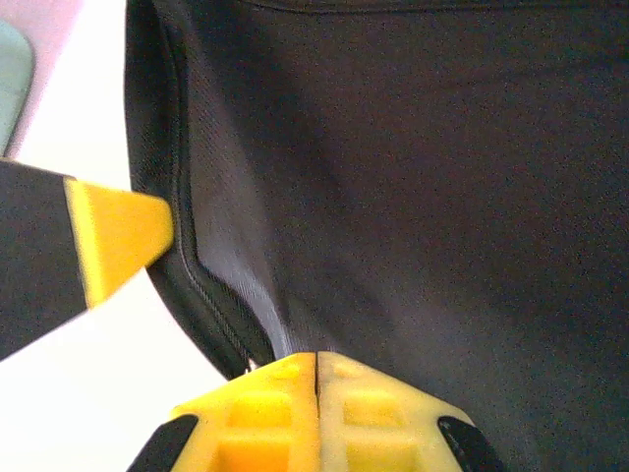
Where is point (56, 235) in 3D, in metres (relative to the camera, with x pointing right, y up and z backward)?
(-0.064, 0.000, -0.096)

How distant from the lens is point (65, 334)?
0.298m

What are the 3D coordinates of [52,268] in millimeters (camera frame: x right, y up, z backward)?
(-65, -8, -96)

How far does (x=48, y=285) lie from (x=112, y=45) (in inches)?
10.59

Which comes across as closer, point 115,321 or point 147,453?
point 147,453

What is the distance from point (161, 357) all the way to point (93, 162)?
0.513ft

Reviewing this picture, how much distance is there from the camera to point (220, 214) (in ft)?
0.505

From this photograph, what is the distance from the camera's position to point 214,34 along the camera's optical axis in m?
0.167

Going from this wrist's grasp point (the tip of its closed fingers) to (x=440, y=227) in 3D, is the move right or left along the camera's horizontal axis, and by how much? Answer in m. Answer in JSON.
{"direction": "right", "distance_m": 0.050}

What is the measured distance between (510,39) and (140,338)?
282 mm

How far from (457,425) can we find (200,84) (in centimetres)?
15.4

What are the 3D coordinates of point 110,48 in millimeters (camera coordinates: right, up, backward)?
(-156, 145, -295)

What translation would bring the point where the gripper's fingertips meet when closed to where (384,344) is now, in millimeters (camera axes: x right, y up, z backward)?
(27, -9, -57)

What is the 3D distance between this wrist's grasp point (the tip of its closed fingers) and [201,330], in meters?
0.065

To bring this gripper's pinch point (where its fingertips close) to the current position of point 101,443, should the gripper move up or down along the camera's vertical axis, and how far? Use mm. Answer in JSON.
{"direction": "down", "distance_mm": 121}

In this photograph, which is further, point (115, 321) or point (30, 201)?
point (115, 321)

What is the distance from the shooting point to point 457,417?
64mm

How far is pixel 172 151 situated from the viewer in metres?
0.153

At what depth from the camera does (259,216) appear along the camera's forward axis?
156 mm

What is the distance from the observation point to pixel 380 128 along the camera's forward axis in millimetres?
163

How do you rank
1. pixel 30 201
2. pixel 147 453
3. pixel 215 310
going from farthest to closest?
1. pixel 215 310
2. pixel 30 201
3. pixel 147 453

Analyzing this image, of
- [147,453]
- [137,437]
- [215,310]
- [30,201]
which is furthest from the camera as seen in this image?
[137,437]

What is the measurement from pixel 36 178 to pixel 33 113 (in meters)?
0.289

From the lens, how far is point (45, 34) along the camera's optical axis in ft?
1.032

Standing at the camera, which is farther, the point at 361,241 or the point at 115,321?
the point at 115,321

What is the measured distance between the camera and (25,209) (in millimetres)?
91

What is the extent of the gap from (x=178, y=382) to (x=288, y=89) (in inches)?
8.25
